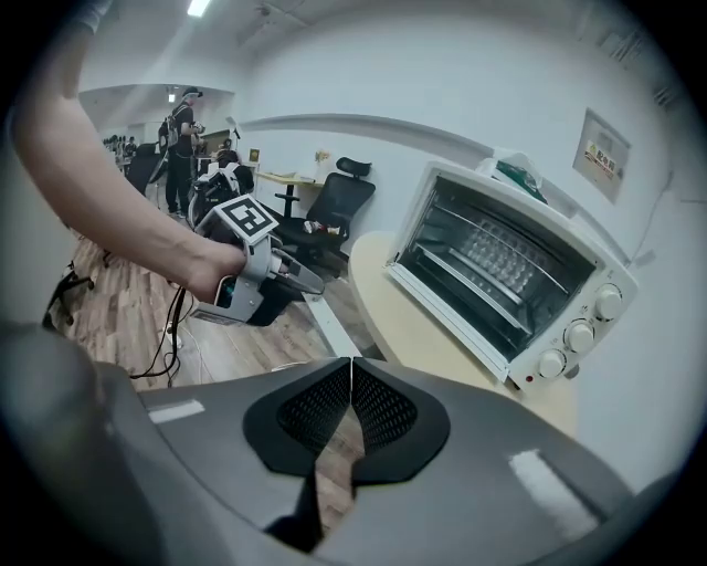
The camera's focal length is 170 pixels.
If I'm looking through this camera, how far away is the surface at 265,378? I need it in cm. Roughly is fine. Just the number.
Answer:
7
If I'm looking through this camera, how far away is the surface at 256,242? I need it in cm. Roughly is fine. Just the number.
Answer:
18
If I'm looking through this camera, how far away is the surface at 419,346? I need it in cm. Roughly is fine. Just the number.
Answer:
24
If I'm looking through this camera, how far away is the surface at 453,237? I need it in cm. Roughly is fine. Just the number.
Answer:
45
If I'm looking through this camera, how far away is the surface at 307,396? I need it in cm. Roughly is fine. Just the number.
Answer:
6
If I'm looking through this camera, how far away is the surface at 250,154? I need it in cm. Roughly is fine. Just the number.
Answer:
216
